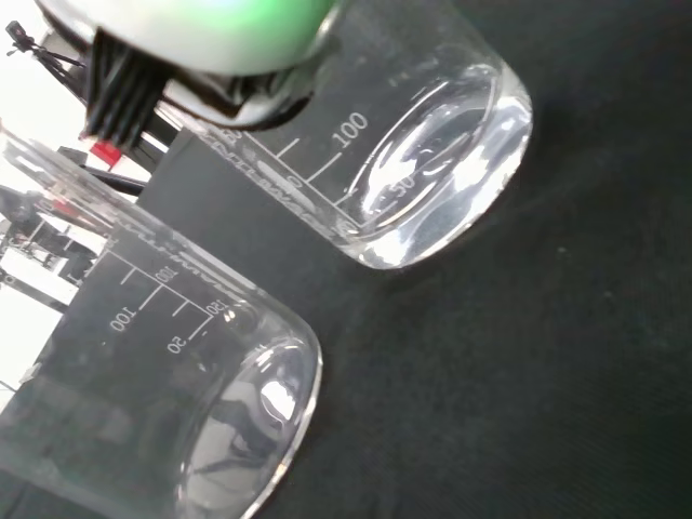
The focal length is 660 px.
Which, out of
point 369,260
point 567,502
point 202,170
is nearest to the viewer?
point 567,502

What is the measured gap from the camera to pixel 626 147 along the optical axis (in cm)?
12.9

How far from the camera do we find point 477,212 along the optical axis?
0.496 ft

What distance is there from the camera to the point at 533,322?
0.391ft

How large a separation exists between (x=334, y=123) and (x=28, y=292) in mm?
72

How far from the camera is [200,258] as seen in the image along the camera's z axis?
0.16 meters

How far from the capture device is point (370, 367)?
150 millimetres

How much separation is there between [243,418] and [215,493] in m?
0.02

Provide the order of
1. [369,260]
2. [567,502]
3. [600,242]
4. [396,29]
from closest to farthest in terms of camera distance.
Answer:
[567,502]
[600,242]
[396,29]
[369,260]

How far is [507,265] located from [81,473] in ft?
0.34

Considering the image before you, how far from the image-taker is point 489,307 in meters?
0.13

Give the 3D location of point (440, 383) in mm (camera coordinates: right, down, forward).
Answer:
(18, 24, 128)

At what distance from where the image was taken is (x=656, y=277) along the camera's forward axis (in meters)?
0.10

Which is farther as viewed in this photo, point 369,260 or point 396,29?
point 369,260

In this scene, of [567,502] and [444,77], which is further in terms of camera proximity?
[444,77]

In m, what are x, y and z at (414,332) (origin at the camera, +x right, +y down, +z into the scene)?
(0.014, 0.016, 0.145)

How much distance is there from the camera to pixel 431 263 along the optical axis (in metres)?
0.16

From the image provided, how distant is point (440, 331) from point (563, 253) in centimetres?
3.0

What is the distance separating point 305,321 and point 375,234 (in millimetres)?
47

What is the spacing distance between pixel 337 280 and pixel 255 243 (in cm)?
8.8

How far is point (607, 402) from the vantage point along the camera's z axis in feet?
0.32

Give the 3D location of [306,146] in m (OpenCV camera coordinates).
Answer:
(-0.009, -0.025, 0.142)

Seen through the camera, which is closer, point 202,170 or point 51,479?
point 51,479
